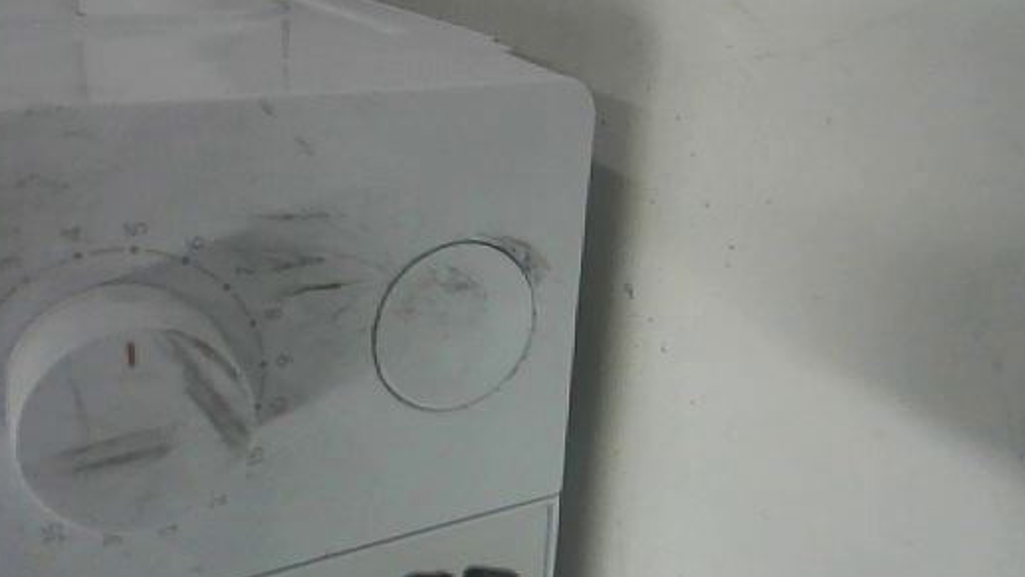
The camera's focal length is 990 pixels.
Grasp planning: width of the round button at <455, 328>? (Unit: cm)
3.5 cm
